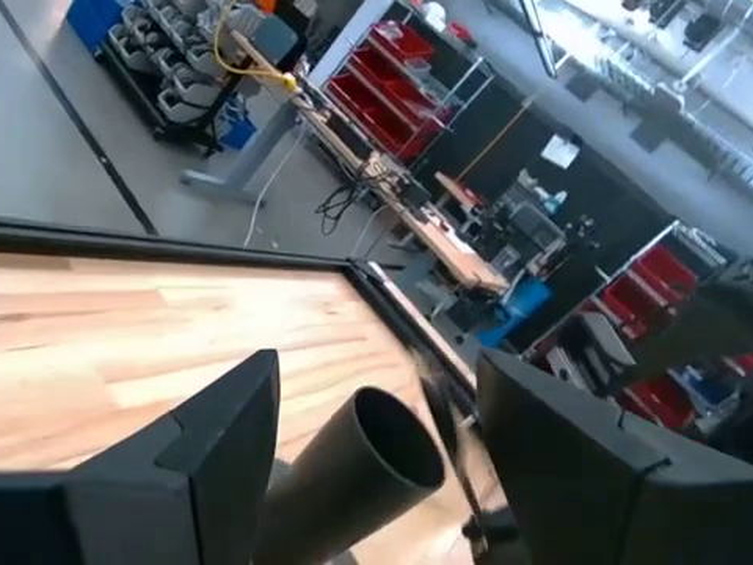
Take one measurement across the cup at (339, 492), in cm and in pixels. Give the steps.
Actual span ≈ 6.5 cm
Edges: (299, 455), (378, 529)
Span in the image = sqrt((378 - 299)^2 + (529 - 455)^2) = 108 px
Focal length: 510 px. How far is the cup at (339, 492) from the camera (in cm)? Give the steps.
Distance = focal length * actual span / span in the image = 510 * 6.5 / 108 = 30.7 cm
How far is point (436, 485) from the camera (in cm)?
30.5
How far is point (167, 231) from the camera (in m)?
2.356
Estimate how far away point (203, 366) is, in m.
0.448
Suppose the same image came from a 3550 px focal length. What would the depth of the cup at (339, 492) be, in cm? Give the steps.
Distance = focal length * actual span / span in the image = 3550 * 6.5 / 108 = 213.7 cm
